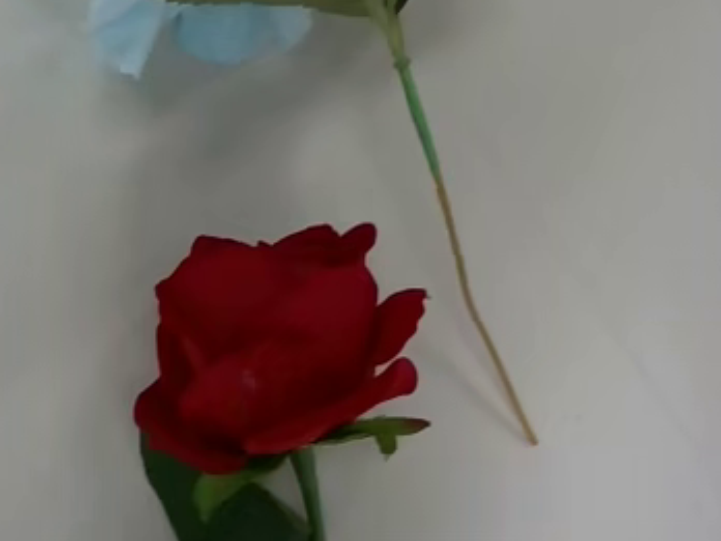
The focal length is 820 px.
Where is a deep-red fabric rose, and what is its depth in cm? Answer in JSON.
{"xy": [241, 351], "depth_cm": 22.1}
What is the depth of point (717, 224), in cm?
44.3
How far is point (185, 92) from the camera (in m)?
0.283
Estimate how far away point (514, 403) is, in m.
0.339
